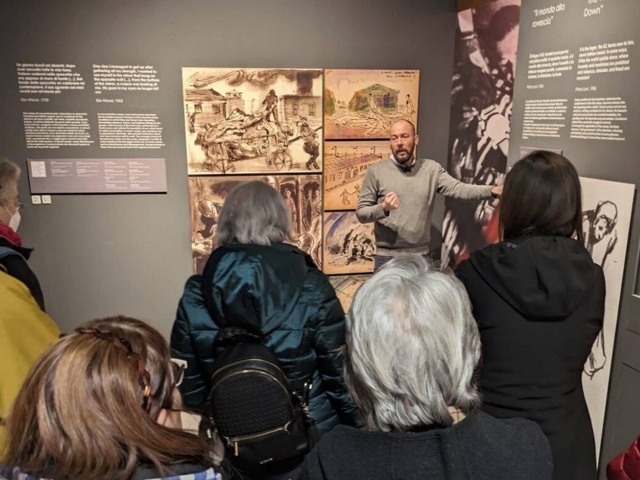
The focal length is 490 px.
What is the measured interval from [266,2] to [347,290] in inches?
106

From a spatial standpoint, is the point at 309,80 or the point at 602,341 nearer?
the point at 602,341

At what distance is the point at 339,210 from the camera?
462cm

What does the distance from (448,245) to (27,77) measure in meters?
3.90

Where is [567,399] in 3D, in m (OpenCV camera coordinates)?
(0.95, 0.61, 1.89)

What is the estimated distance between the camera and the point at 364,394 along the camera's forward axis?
1172 millimetres

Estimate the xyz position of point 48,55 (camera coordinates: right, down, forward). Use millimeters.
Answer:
(-2159, -1468, 3870)

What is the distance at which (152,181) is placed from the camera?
13.8 feet

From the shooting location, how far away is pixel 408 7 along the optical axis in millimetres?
4348

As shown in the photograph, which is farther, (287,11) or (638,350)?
(287,11)

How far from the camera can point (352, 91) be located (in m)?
4.37

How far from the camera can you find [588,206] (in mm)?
2857

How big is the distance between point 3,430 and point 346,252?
3453 millimetres

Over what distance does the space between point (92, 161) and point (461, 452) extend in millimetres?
3912

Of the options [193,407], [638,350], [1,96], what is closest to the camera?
[193,407]

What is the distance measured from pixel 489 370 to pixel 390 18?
3473mm

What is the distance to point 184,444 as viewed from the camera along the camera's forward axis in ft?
3.56

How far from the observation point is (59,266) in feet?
13.9

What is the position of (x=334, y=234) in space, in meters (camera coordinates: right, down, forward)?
(0.14, -0.06, 4.65)

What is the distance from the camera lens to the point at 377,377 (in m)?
1.12

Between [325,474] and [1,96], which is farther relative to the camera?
[1,96]

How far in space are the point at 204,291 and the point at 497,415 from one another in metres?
1.22

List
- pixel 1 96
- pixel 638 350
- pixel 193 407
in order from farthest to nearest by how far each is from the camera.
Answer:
pixel 1 96 → pixel 638 350 → pixel 193 407
